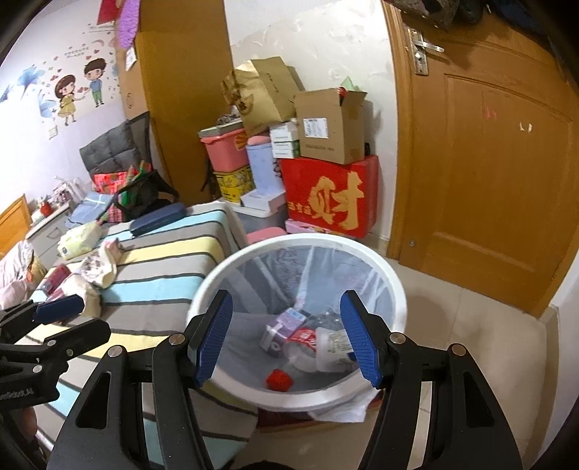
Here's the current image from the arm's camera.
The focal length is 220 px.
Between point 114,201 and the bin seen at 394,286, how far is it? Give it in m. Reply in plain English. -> Straight-line distance, the bin seen at 394,286 to point 114,201: 0.892 meters.
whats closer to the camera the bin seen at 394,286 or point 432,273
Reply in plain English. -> Between the bin seen at 394,286 and point 432,273, the one that comes first in depth is the bin seen at 394,286.
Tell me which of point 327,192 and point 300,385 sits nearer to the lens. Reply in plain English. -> Between point 327,192 and point 300,385, the one more in the foreground is point 300,385.
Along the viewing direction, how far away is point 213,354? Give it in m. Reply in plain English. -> Point 213,354 has a depth from the camera of 0.079 meters.
